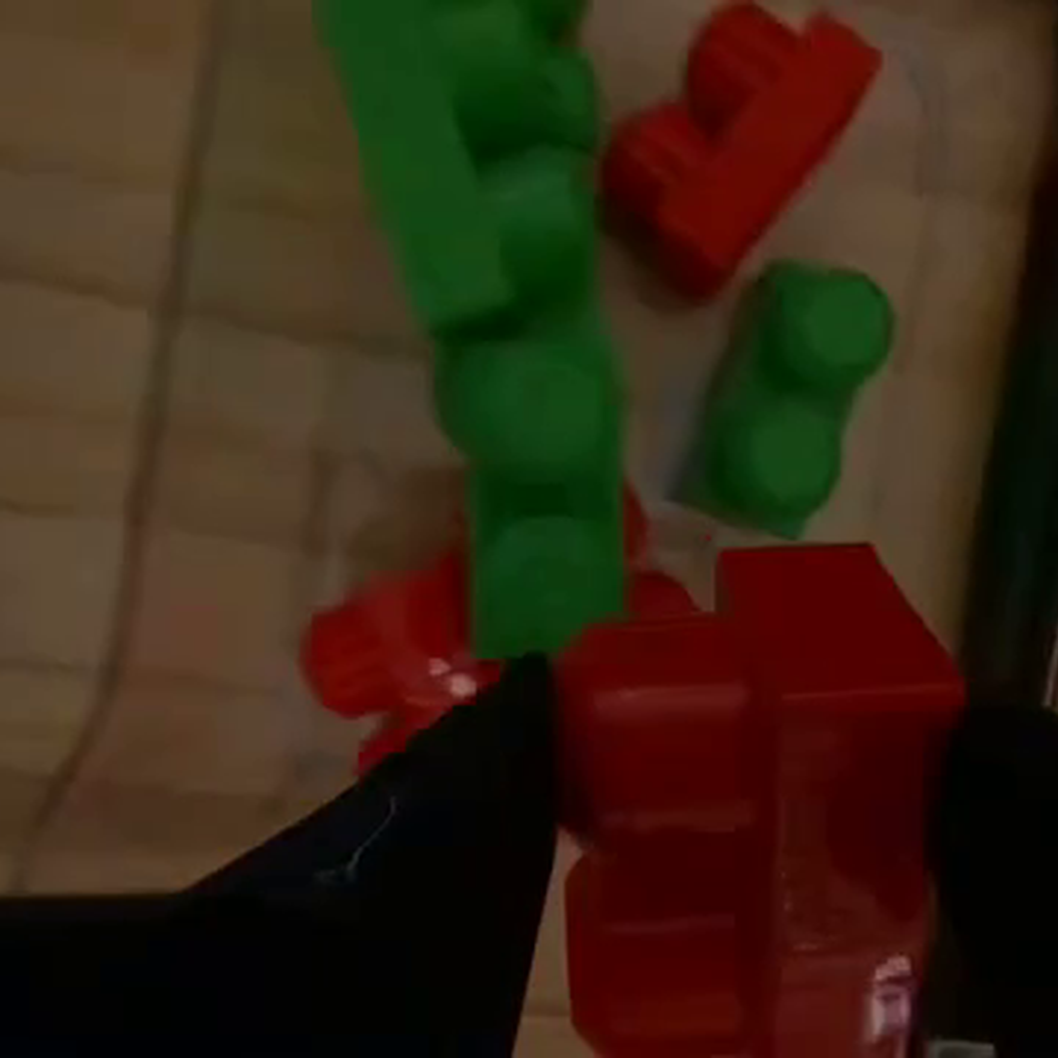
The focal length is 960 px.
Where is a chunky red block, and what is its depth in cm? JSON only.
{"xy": [709, 163], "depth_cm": 21.3}
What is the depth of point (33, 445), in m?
0.23
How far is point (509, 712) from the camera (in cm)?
8.9
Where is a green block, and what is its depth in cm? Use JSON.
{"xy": [812, 333], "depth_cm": 21.1}
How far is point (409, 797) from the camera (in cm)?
7.1
